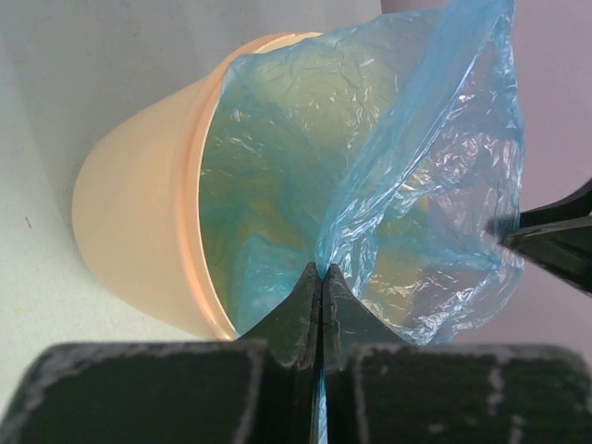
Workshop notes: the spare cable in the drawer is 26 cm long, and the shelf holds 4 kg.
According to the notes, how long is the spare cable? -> 26 cm
Does pixel [529, 138] or pixel [315, 320] sit farther from the camera? -> pixel [529, 138]
checking depth order, pixel [110, 156] or the bin located at [135, 231] nearer the camera? -> the bin located at [135, 231]
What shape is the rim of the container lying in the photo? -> The rim is round.
I'm wondering how far pixel [527, 77] is from the bin located at [135, 231]. -> around 69.6 cm
Find the distance between pixel [100, 210] and the camera. -> around 30.7 cm
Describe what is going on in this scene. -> A dark gripper is pinching a thin, see-through blue plastic bag at the opening of a peach-coloured container. Another dark gripper tip touches the bag at the right, and the container sits against a pale grey surface.
